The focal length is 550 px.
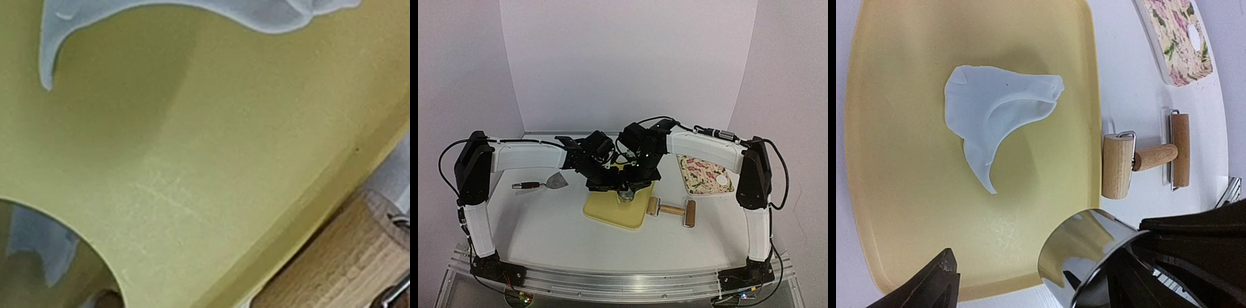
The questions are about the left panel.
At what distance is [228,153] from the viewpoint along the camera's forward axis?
19.2 cm

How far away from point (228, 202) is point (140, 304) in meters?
0.055

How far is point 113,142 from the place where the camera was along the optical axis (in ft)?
0.623

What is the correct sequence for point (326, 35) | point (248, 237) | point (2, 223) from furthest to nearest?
1. point (248, 237)
2. point (326, 35)
3. point (2, 223)

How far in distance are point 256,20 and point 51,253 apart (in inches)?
4.21

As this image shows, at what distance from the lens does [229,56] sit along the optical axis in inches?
7.16

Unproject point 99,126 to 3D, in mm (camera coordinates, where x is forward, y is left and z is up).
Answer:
(188, 37, 10)

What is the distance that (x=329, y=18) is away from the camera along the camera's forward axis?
0.587ft

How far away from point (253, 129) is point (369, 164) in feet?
0.138

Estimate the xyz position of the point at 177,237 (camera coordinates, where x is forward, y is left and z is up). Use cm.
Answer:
(20.1, 1.0, -3.1)

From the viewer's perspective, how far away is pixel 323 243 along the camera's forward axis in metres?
0.180

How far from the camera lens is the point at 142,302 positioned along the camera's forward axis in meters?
0.210

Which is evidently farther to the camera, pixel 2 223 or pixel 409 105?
pixel 409 105

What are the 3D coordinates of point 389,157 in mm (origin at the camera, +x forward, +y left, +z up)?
(197, -69, -2)

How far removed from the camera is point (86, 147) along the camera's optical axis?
0.190 metres

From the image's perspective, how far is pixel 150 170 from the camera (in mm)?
193

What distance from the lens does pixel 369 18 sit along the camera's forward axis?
179mm

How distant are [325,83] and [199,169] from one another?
5.3 centimetres

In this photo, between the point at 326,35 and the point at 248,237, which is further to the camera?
the point at 248,237

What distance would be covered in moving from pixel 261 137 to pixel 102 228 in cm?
6.7

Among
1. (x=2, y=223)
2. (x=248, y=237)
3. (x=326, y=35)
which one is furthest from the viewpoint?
(x=248, y=237)

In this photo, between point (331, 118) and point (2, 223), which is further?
point (331, 118)

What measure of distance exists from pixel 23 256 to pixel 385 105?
0.458 feet
